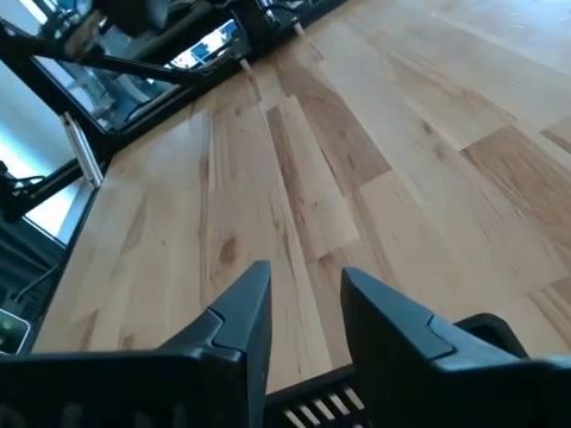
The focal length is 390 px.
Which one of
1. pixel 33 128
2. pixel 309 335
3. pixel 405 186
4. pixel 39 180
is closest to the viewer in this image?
pixel 309 335

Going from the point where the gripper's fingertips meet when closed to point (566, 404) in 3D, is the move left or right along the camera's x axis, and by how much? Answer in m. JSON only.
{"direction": "right", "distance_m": 0.019}

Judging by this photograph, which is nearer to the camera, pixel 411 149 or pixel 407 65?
pixel 411 149

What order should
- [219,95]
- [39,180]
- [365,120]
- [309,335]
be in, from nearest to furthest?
[309,335]
[365,120]
[219,95]
[39,180]

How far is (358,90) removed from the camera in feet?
1.350

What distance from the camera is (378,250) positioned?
253 millimetres

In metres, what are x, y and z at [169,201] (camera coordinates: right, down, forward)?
(-0.141, -0.015, 0.468)

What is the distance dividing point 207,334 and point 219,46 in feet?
2.441

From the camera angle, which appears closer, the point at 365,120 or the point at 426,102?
the point at 426,102

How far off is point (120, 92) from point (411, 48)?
611mm

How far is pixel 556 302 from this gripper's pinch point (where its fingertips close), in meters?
0.137

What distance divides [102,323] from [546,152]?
15.08 inches

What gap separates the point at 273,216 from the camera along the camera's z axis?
337 mm

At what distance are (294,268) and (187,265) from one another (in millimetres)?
122

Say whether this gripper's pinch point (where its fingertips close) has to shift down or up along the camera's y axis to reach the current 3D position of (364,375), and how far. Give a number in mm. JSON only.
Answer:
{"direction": "down", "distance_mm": 18}

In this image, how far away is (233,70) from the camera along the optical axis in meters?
0.681

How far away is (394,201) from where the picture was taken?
275 mm

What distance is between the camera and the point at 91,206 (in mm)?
606

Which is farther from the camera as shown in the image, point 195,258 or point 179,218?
point 179,218

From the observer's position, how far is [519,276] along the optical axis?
0.641 ft

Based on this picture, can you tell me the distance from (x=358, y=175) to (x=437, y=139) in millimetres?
65

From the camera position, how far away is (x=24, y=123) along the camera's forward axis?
2.577 m

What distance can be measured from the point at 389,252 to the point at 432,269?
31 mm

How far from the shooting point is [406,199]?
271 mm

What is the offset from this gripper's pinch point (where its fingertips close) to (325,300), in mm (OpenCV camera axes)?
(17, 37, 139)

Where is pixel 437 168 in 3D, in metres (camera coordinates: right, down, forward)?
(0.108, -0.033, 0.276)

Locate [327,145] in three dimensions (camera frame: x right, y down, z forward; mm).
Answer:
(40, -65, 369)
